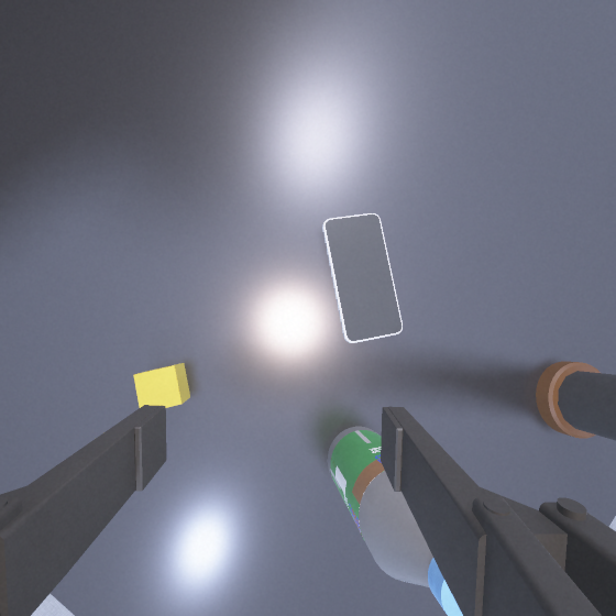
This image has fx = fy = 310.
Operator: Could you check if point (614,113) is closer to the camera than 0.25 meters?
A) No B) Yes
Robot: A
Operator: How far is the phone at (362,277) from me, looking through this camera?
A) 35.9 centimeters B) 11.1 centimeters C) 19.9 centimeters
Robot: A
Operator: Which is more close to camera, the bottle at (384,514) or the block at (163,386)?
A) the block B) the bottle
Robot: B
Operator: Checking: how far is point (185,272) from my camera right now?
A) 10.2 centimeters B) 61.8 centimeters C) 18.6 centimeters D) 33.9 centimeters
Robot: D
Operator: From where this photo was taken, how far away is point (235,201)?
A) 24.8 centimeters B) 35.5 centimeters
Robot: B
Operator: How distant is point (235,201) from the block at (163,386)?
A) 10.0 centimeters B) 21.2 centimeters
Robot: B
